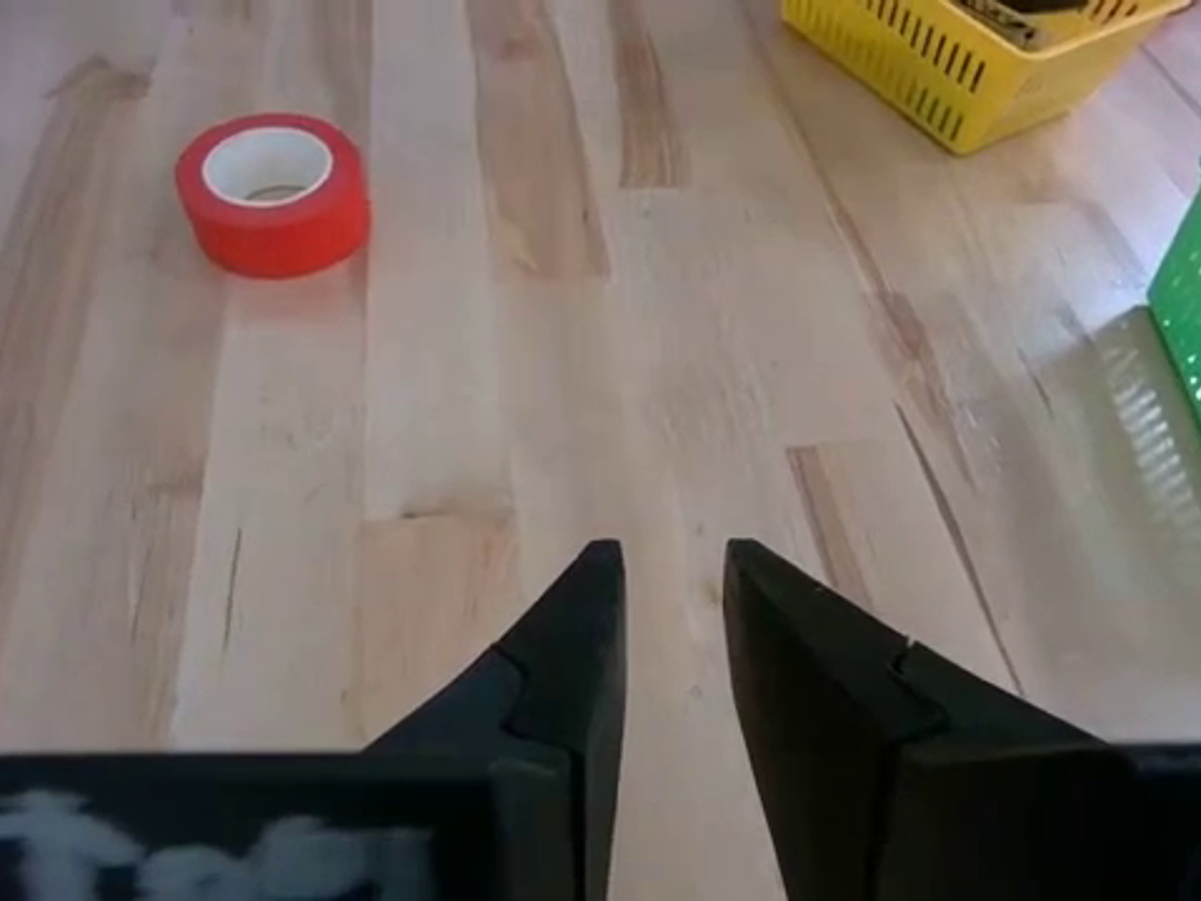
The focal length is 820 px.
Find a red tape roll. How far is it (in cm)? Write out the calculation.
Location: (271, 166)
Edge pixels: (189, 216), (362, 173)
Apparent span = sqrt((362 - 189)^2 + (216 - 173)^2) = 178 px
Actual span ≈ 5.8 cm
Distance from the camera = focal length * actual span / apparent span = 820 * 5.8 / 178 = 26.7 cm
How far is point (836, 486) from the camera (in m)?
0.256
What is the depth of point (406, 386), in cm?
26.2
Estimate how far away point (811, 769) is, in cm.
7.5
